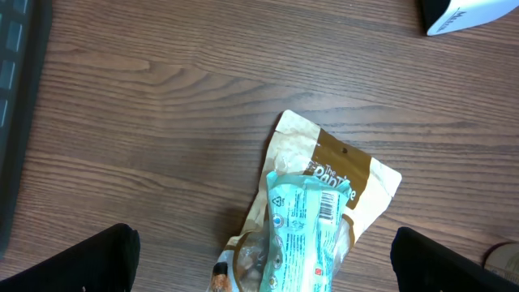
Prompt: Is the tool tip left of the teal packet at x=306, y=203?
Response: yes

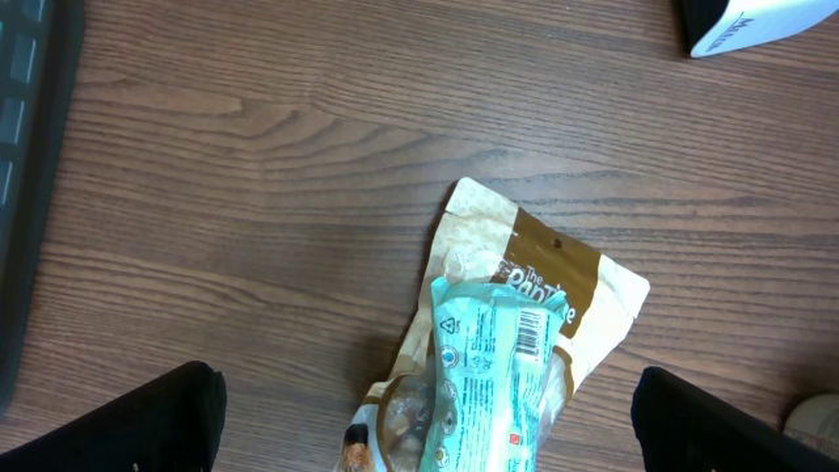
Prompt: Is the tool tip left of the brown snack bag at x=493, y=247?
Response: yes

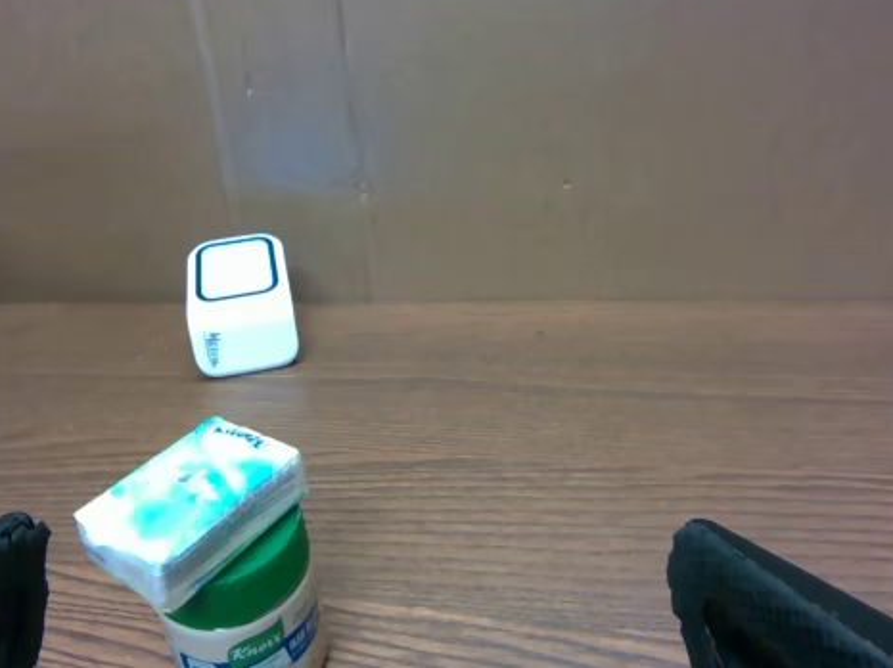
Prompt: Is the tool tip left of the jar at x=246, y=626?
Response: no

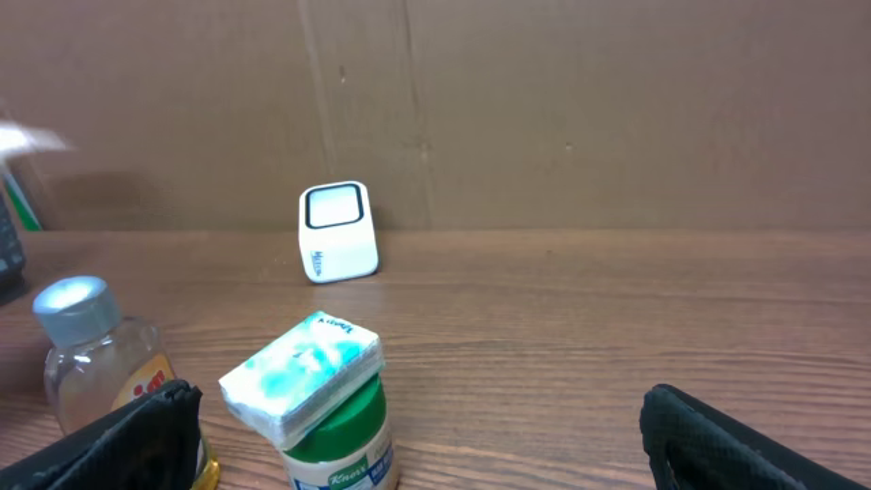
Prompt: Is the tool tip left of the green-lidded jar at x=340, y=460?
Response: no

